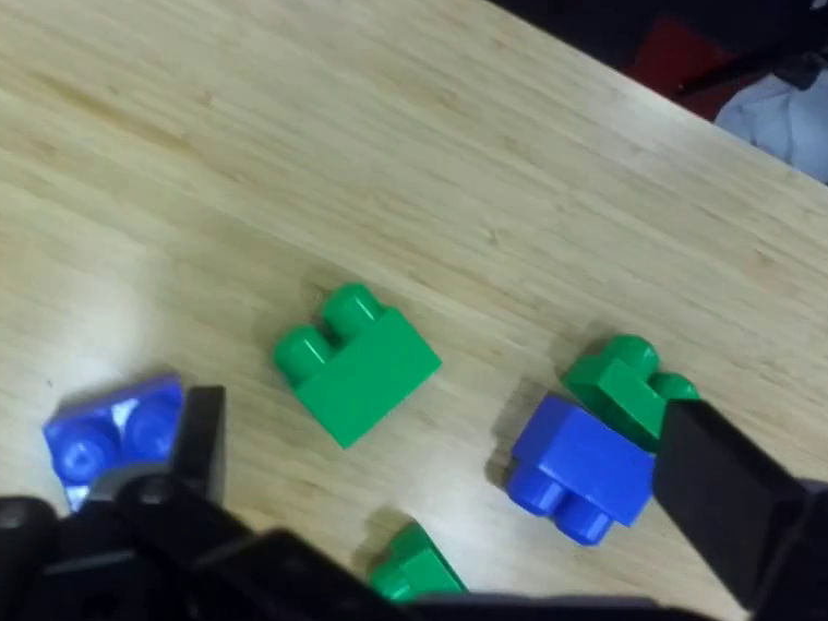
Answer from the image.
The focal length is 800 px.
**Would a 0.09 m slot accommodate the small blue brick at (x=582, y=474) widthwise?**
Yes.

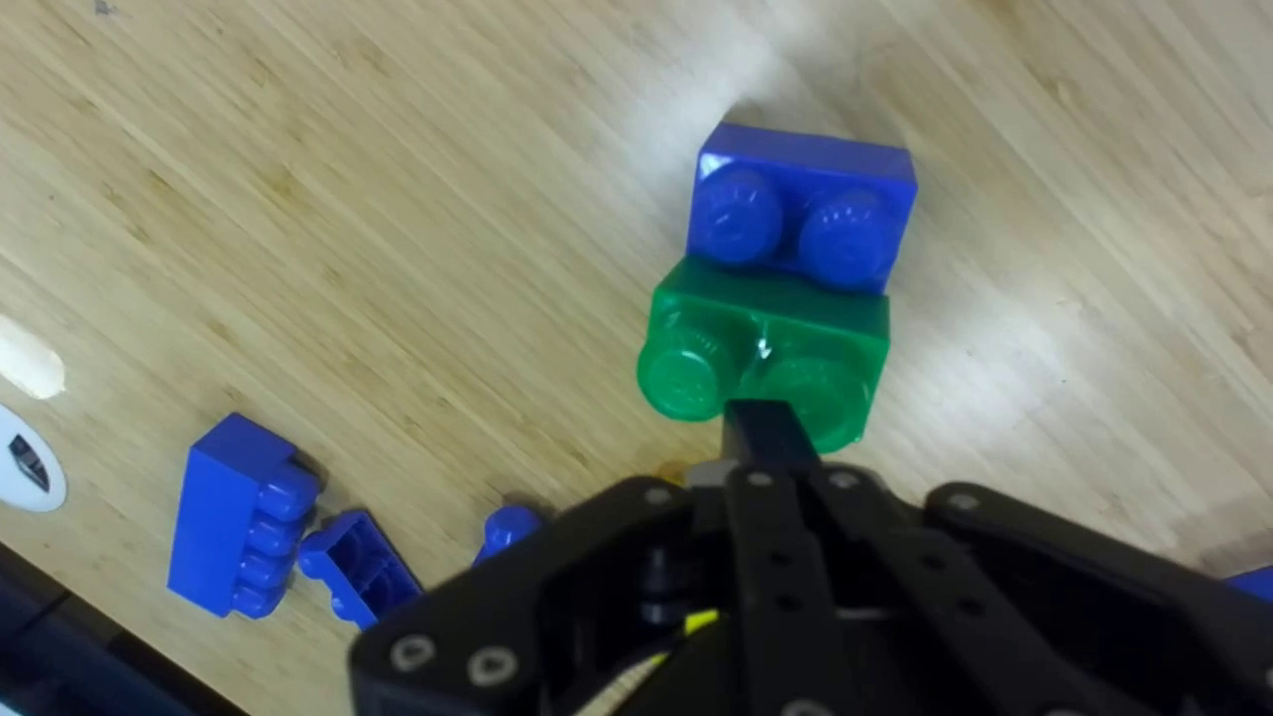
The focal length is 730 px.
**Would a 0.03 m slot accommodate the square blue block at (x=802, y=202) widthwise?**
No.

